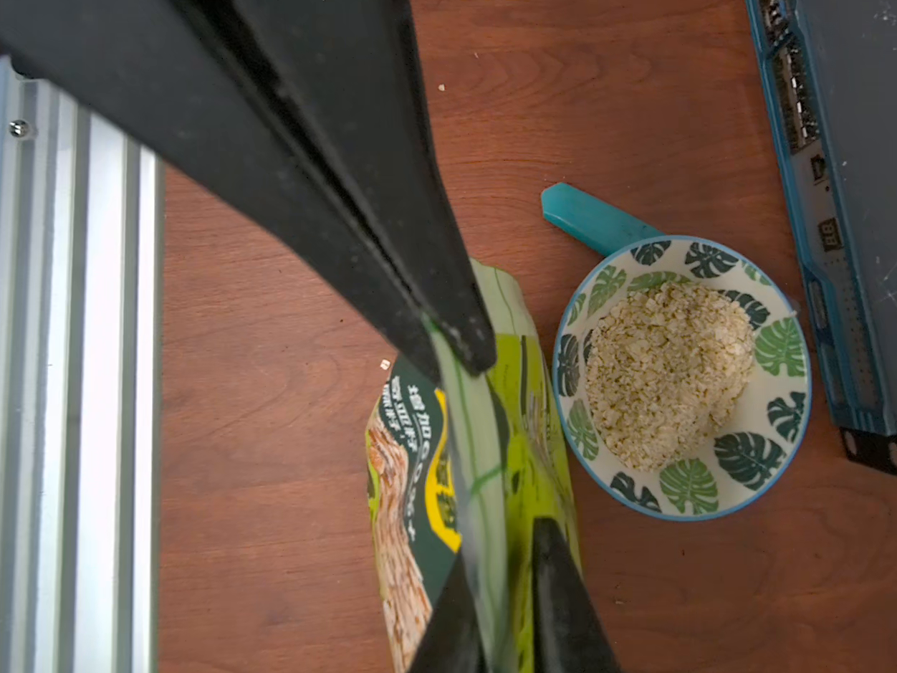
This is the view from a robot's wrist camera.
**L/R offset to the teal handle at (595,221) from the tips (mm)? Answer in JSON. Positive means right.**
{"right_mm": 43}

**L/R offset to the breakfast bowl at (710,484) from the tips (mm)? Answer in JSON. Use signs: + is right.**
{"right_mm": 93}

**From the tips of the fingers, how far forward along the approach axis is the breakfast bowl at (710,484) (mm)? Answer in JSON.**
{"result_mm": 107}

